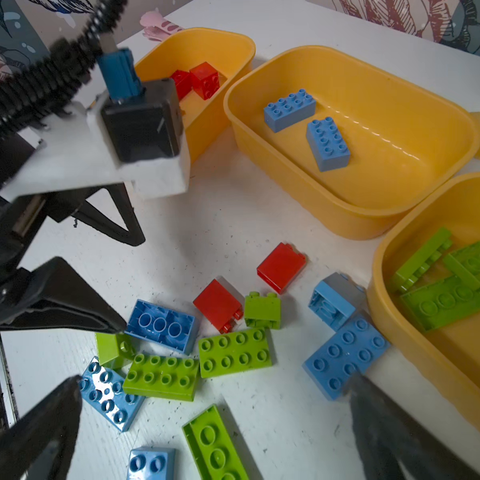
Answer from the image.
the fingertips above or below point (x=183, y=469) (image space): Above.
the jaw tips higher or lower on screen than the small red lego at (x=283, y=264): Lower.
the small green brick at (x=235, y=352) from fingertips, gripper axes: 19 mm to the right, 110 mm down and 110 mm forward.
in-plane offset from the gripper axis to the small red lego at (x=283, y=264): 69 mm to the right and 58 mm down.
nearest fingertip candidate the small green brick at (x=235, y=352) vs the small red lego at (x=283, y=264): The small green brick.
